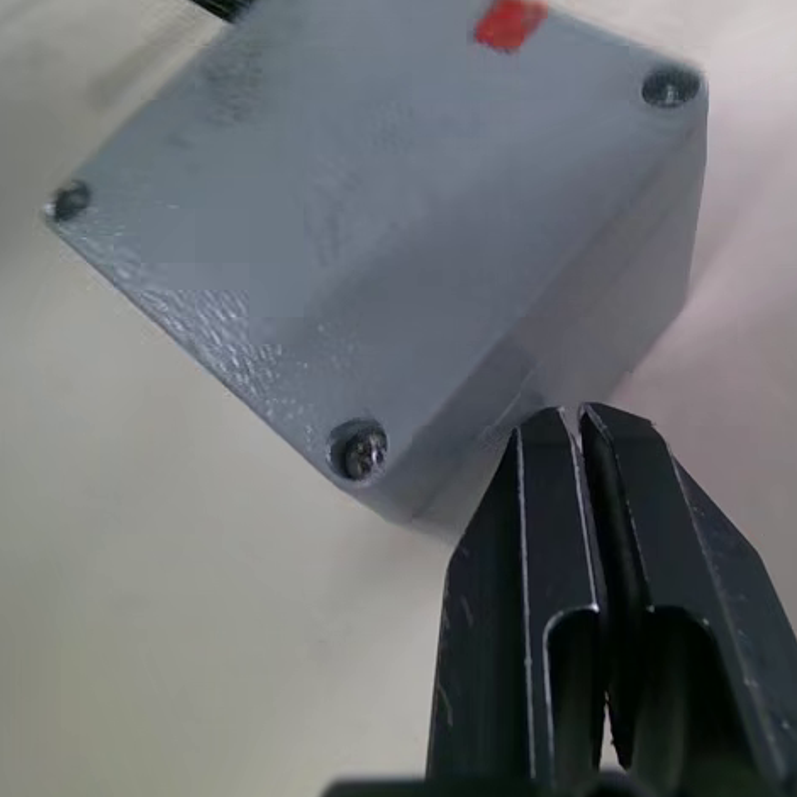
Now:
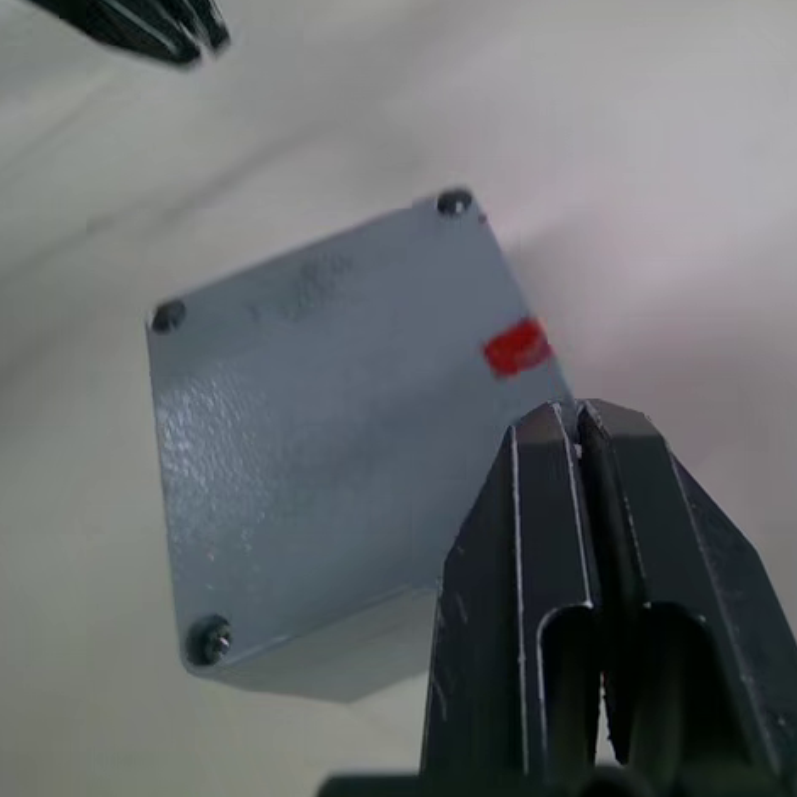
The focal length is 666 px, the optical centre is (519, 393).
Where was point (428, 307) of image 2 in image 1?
[414, 38]
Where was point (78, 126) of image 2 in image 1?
out of view
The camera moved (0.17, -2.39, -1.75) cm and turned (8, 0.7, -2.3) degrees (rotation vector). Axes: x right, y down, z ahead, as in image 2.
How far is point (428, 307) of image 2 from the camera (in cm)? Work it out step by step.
In image 1: (414, 38)
Lens distortion: small
With the camera's turn undone = (414, 38) rotated by (-8, -0.7, 2.3) degrees = (424, 146)
Disparity in y = 146 - 307 = -161 px
Pixels from centre = 146 - 393 = -247 px
Depth = (focal length * move down - pixels from centre * move ahead) / disparity = (666 * (-2.39) - (-247) * (-1.75)) / (-161) = (-1591.74 - 432.25) / (-161) = -2023.99 / (-161) = 12.6 cm
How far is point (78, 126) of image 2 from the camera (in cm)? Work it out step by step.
In image 1: out of view, so can't triangulate
Estimated depth ≈ 25.2 cm
